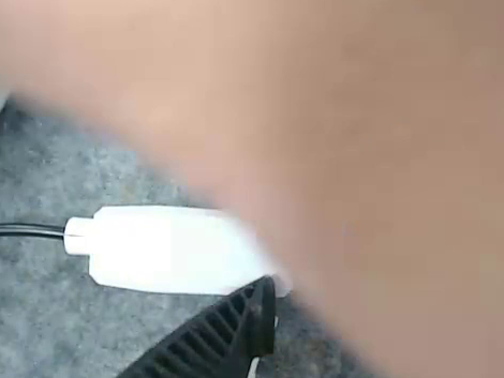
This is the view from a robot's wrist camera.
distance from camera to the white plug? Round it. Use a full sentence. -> Seen from the camera, the white plug lies at a depth of 14 cm.
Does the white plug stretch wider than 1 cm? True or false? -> True
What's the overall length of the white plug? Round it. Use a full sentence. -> Lengthwise, the white plug comes in at around 6 cm.
